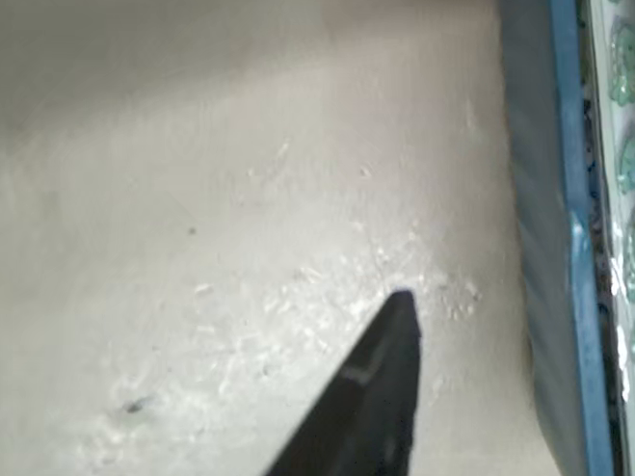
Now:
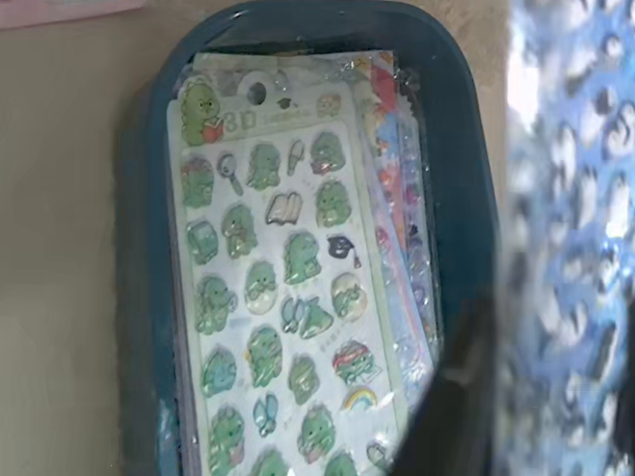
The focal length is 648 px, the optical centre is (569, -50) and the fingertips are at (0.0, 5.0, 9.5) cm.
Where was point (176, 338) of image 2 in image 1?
[587, 104]
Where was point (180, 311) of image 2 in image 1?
[591, 64]
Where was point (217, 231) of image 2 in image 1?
out of view
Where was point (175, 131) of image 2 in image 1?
out of view
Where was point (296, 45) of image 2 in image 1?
out of view
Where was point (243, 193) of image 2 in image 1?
out of view
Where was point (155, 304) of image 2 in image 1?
[557, 59]
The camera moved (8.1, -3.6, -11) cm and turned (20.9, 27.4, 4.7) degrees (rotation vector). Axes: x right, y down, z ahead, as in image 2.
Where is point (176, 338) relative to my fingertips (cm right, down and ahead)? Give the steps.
Same point in image 1: (587, 104)
Lens distortion: small, but non-square pixels can throw off triangulation
Depth by eye ≈ 23.1 cm
Right of the camera ≈ -14.0 cm
Down from the camera ≈ 13.0 cm
Offset = (right, down, depth) − fingertips = (-14.0, 13.0, 23.1) − (0.0, 5.0, 9.5) = (-14.0, 8.0, 13.6) cm
If I closed now, would that point be between the fingertips? no
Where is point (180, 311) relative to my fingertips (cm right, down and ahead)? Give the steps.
Same point in image 1: (591, 64)
Lens distortion: small, but non-square pixels can throw off triangulation
Depth by eye ≈ 23.6 cm
Right of the camera ≈ -14.1 cm
Down from the camera ≈ 12.4 cm
Offset = (right, down, depth) − fingertips = (-14.1, 12.4, 23.6) − (0.0, 5.0, 9.5) = (-14.1, 7.4, 14.1) cm
If I closed now, would that point be between the fingertips? no
